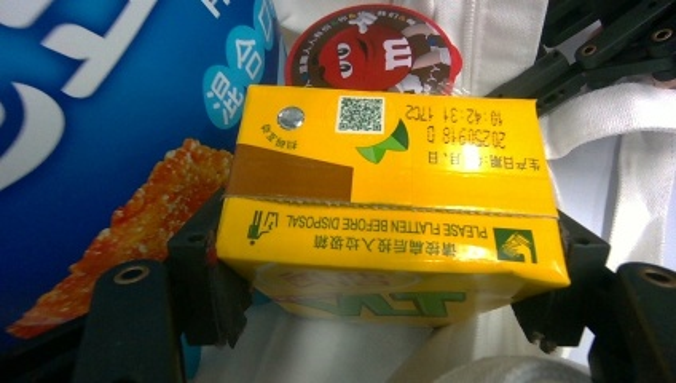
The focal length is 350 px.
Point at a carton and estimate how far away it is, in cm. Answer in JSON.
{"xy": [391, 217], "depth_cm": 6.9}
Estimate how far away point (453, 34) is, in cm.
15.0
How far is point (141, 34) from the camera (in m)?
0.07
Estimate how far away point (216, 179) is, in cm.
9.4
